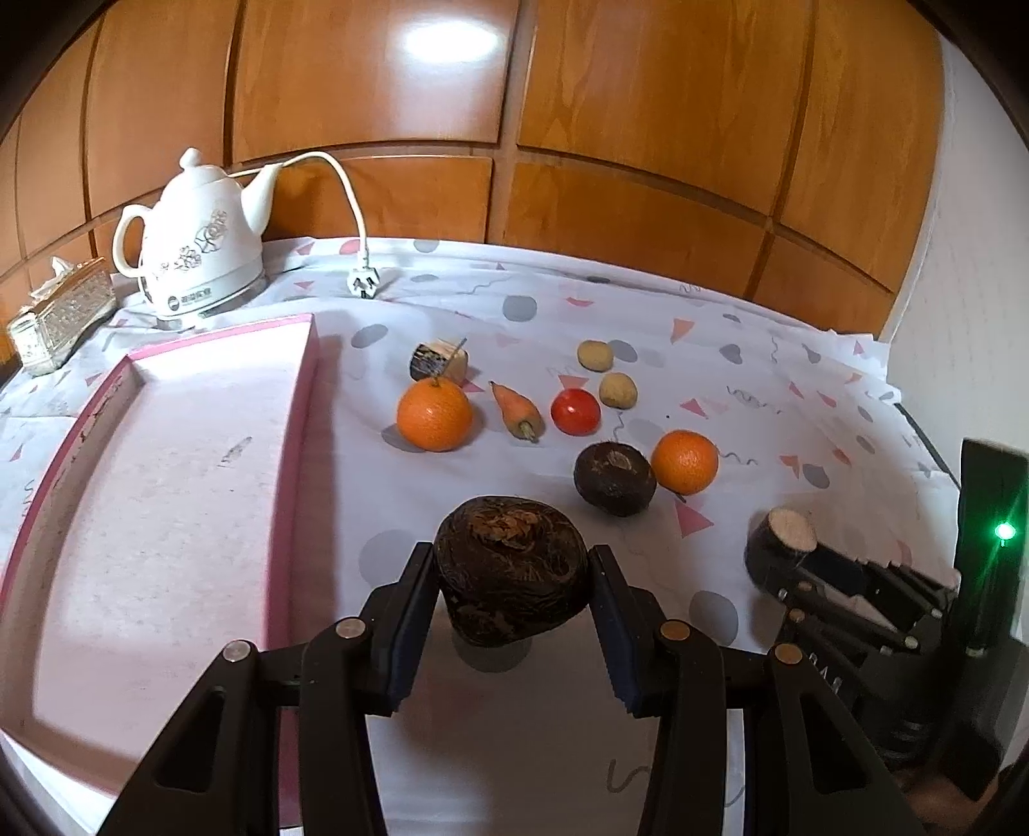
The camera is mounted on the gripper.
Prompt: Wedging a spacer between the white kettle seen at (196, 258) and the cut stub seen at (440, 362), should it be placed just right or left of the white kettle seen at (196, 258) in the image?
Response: right

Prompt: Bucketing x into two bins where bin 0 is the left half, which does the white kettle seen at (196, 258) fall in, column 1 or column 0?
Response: column 0

